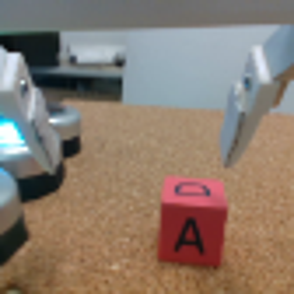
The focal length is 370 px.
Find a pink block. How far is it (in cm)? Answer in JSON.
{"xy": [194, 211], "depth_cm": 18.1}
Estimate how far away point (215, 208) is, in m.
0.18
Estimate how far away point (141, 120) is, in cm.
43.8
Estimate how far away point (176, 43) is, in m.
0.93
